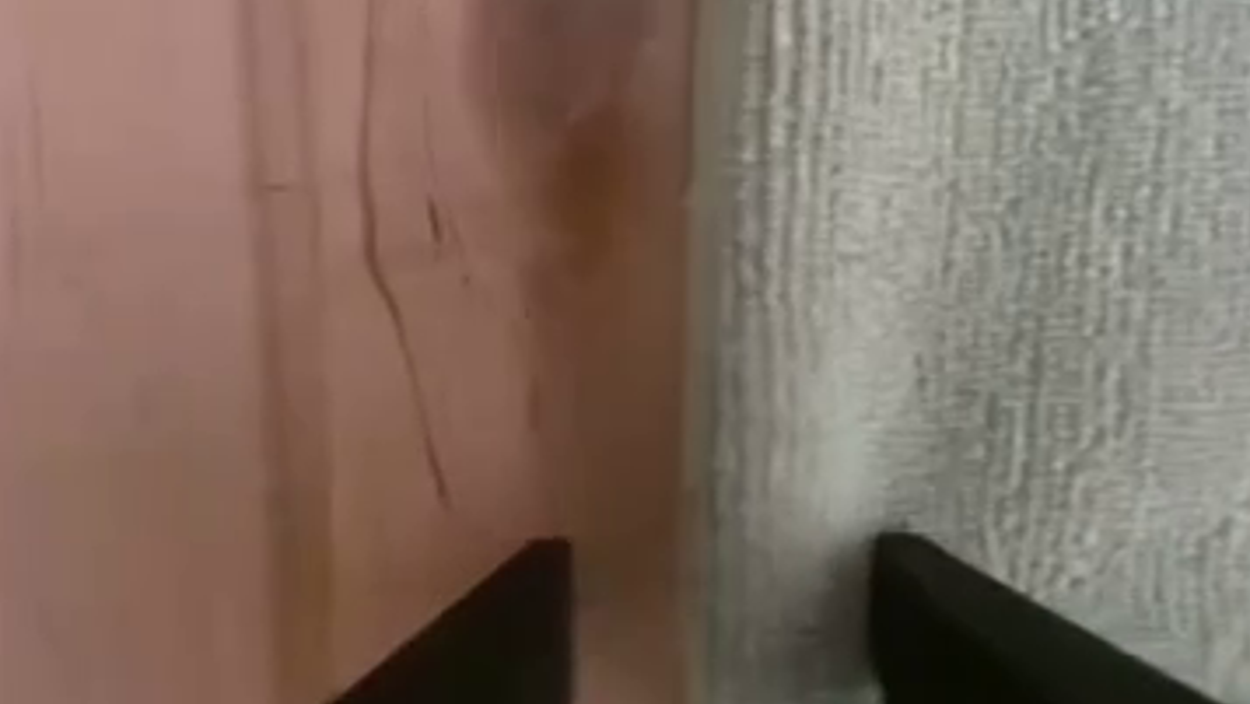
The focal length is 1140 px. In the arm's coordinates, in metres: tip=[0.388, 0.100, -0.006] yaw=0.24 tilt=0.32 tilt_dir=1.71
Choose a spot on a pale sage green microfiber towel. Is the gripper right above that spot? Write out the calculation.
Pale sage green microfiber towel: pixel (1213, 113)
Going straight down, the gripper lands at: (734, 586)
Gap right in the picture ≈ 0.045 m
Gap up in the picture ≈ 0.046 m
Picture right, in the arm's axes = (cos(yaw), sin(yaw)) = (cos(0.24), sin(0.24)) = (0.971, 0.238)
Picture up, in the arm's axes = (-sin(yaw), cos(yaw)) = (-0.238, 0.971)
Move = gap right * picture right + gap up * picture up = 0.045 * (0.971, 0.238) + 0.046 * (-0.238, 0.971) = (0.033, 0.055) m
New position = tip + move = (0.388, 0.100) + (0.033, 0.055) = (0.421, 0.155) m
Distance to move = sqrt(0.033^2 + 0.055^2) = 0.064 m
Lined up (within 0.02 m)? 0.064 >= 0.02, so no
